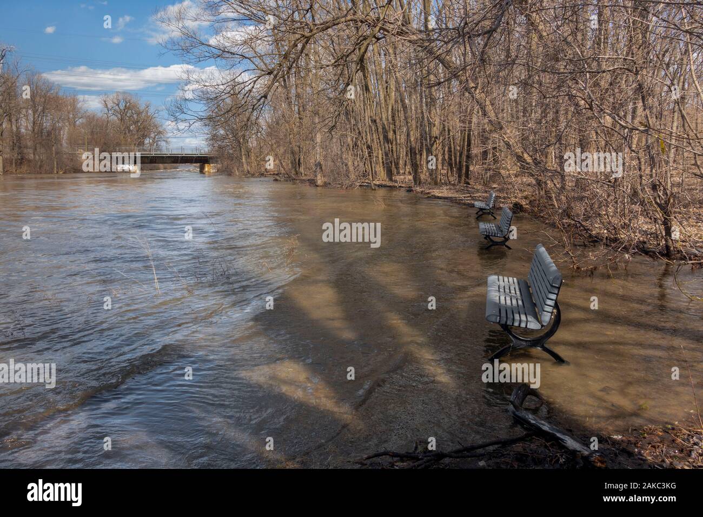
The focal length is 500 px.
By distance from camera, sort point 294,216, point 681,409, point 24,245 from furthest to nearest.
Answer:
point 294,216 → point 24,245 → point 681,409

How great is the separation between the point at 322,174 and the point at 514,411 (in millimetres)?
33149

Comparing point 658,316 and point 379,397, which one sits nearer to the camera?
point 379,397

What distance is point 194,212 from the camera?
22.1 m

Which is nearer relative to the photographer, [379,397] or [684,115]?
[379,397]

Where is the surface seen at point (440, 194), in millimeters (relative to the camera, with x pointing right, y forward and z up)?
(4307, 24438, 3076)

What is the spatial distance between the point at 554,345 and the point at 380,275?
4.24 m

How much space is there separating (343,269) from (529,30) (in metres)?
5.83

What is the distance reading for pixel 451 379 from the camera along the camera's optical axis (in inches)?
201

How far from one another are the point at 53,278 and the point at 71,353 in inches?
176

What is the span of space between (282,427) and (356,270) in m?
6.01

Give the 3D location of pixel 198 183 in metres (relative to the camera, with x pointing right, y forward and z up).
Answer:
(-14.31, 47.28, 7.02)

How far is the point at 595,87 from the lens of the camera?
26.1ft

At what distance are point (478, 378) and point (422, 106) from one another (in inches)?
882

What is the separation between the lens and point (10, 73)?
2370 inches

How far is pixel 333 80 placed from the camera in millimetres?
12000

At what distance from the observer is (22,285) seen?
30.4ft

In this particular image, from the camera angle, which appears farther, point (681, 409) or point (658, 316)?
point (658, 316)

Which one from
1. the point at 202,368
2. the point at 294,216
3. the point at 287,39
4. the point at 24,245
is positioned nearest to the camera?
the point at 202,368

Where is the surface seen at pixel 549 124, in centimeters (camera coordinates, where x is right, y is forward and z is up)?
(420, 1073, 286)

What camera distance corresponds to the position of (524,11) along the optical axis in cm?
820

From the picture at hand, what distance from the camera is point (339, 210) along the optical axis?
21.2 metres

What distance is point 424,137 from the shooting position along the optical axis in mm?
27203
